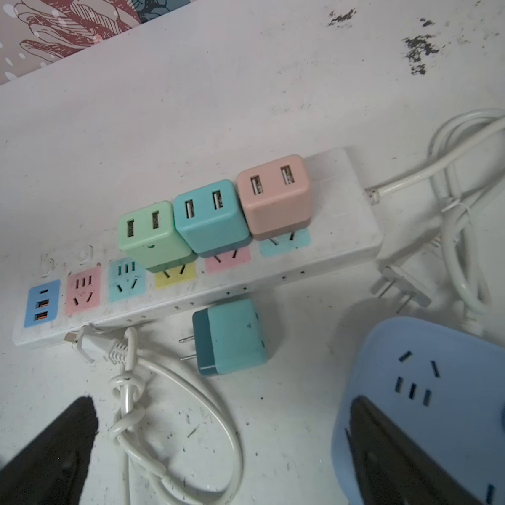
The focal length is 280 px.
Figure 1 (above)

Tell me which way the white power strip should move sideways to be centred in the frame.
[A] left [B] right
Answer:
B
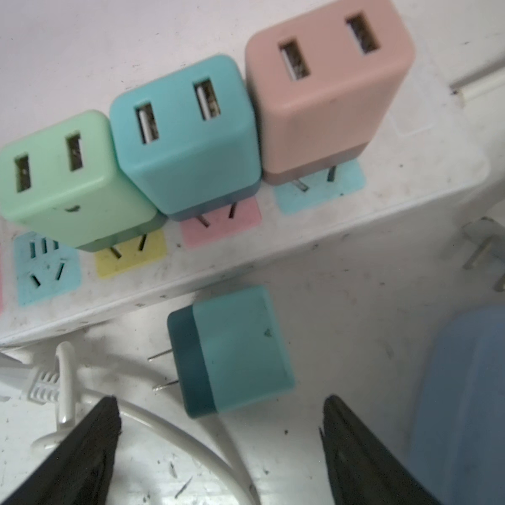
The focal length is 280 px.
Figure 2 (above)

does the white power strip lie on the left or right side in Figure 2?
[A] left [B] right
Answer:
B
